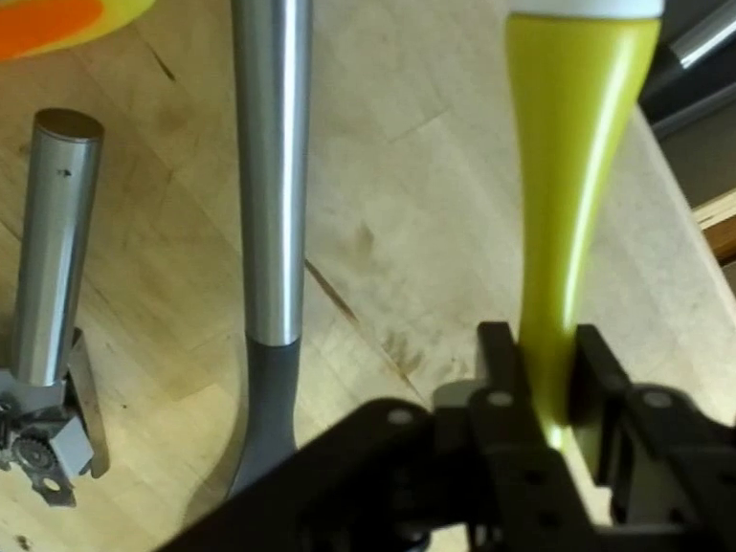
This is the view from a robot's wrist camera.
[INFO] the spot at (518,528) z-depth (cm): 8.5
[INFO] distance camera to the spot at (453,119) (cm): 21.1
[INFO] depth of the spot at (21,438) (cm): 26.6
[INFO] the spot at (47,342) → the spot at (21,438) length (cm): 4.9
